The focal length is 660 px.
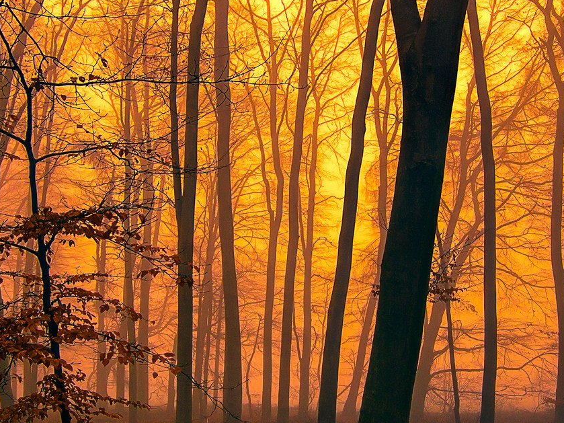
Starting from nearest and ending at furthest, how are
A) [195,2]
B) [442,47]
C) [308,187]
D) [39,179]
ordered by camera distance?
1. [442,47]
2. [195,2]
3. [39,179]
4. [308,187]

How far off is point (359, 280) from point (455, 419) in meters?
8.61

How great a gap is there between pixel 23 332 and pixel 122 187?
14191 millimetres

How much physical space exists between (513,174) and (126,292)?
1355 centimetres

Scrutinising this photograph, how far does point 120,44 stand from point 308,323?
1111 centimetres

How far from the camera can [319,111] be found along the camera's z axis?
75.2 feet

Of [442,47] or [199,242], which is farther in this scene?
[199,242]

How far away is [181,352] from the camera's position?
10.6 meters

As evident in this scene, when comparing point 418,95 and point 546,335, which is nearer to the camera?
point 418,95

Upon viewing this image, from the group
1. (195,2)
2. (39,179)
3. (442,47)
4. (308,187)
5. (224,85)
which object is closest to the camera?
(442,47)

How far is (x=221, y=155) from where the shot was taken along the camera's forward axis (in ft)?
51.5

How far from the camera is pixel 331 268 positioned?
3115 cm

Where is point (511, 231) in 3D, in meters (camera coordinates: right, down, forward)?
(8.41, 0.77, 26.34)

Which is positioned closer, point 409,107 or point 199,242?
point 409,107

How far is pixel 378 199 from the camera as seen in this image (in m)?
23.7

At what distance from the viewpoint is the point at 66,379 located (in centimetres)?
348

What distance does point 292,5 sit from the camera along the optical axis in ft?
62.9

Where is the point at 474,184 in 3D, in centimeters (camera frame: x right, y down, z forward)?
(630, -87, 2347)

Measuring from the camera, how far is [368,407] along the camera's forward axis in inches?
262

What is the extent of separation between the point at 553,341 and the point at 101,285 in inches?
740

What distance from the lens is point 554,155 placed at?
18.6 metres

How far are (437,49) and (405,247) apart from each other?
6.46 feet

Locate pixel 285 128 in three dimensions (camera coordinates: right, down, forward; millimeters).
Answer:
(-6, -2971, 24190)
